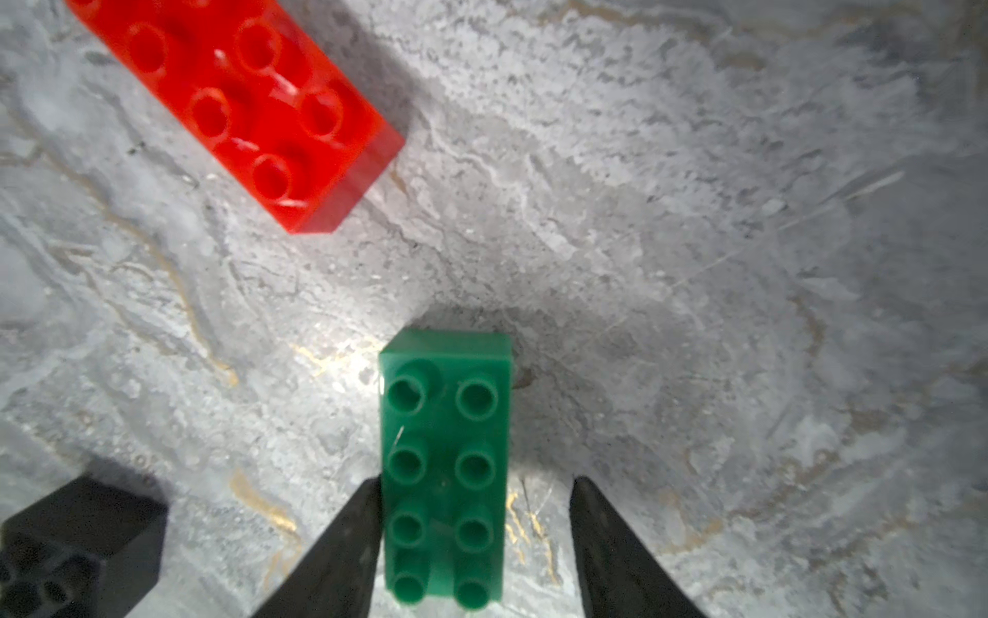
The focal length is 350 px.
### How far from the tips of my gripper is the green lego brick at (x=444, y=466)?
Approx. 0.021 m

